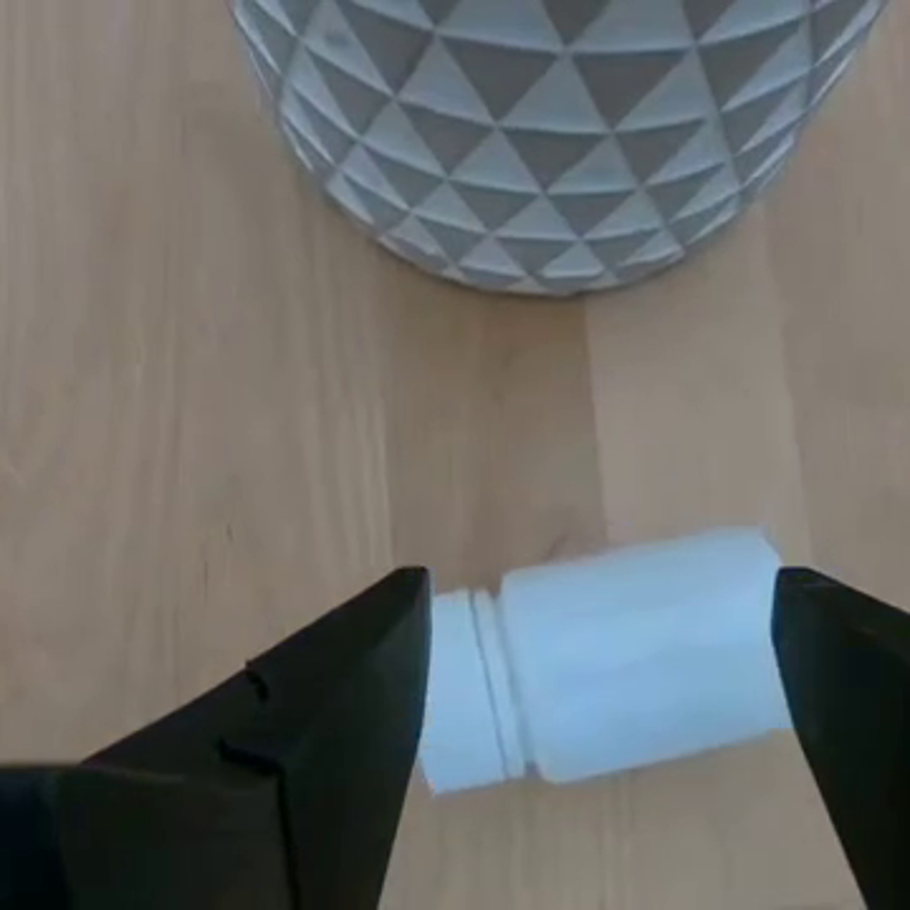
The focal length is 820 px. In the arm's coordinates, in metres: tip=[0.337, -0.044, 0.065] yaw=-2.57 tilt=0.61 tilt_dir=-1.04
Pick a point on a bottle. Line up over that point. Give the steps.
Bottle: at (602, 666)
Where the gripper would land: (571, 617)
Offset right in the picture ≈ 0.005 m
Offset up in the picture ≈ -0.008 m
Picture right, in the arm's axes = (cos(yaw), sin(yaw)) = (cos(-2.57), sin(-2.57)) = (-0.841, -0.541)
Picture up, in the arm's axes = (-sin(yaw), cos(yaw)) = (0.541, -0.841)
Move = offset right × picture right + offset up × picture up = 0.005 × (-0.841, -0.541) + (-0.008) × (0.541, -0.841) = (-0.009, 0.004) m
Target = tip + move = (0.337, -0.044) + (-0.009, 0.004) = (0.328, -0.040) m
Length of the move = √((-0.009)² + 0.004²) = 0.010 m
Lined up already (within 0.02 m)? 0.010 < 0.02, so yes
